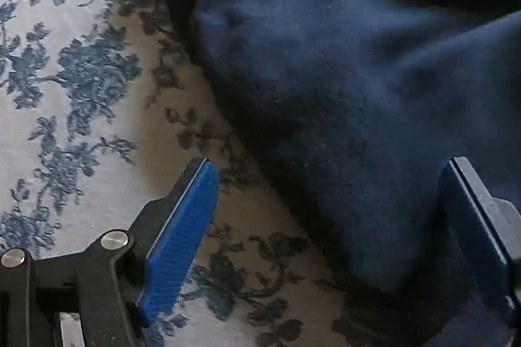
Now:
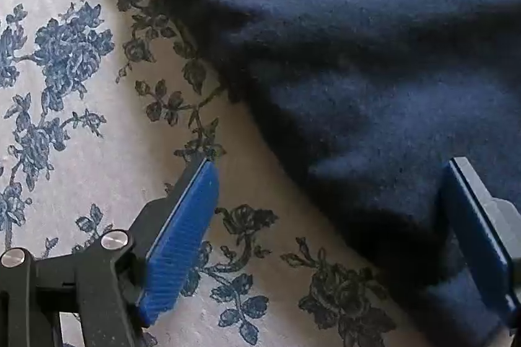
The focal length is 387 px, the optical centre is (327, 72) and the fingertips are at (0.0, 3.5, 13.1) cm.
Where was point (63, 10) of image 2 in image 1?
[86, 31]
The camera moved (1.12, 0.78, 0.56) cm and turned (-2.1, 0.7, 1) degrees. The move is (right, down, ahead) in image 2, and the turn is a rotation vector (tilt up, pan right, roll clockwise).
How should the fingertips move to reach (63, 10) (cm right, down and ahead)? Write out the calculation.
Same point in image 1: (86, 31)
Lens distortion: too large to triangulate
Depth ~ 18.9 cm
Right of the camera ~ -15.7 cm
Down from the camera ~ -3.7 cm
From the fingertips = (right, down, depth) - fingertips = (-15.7, -3.7, 18.9) - (0.0, 3.5, 13.1) = (-15.7, -7.2, 5.8) cm
Between the fingers? no
